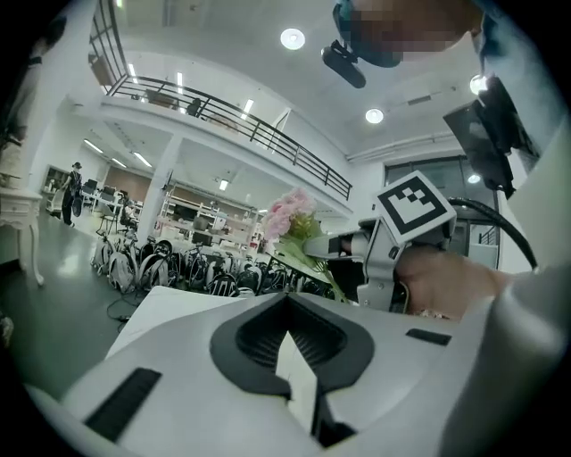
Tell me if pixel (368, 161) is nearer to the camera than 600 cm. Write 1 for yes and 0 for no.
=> 1
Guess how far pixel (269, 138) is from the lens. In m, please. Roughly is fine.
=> That's 3.13 m.
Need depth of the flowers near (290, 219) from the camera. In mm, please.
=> That's 209 mm.
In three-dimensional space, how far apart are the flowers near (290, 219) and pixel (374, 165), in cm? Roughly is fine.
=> It comes to 538 cm.
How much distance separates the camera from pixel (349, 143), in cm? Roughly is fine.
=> Roughly 434 cm from the viewpoint.
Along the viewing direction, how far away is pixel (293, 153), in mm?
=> The depth is 3390 mm.
